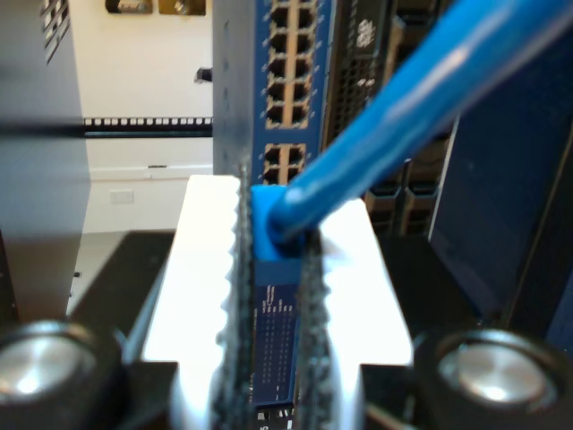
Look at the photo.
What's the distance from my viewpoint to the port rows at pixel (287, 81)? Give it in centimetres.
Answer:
about 34.1 centimetres
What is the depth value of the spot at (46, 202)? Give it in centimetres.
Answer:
about 48.6 centimetres
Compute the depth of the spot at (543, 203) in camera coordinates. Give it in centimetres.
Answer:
about 47.8 centimetres
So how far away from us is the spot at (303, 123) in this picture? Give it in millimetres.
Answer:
about 357 millimetres
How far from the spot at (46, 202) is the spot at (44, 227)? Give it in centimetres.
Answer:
about 2.5 centimetres
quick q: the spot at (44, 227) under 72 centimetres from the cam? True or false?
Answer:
true
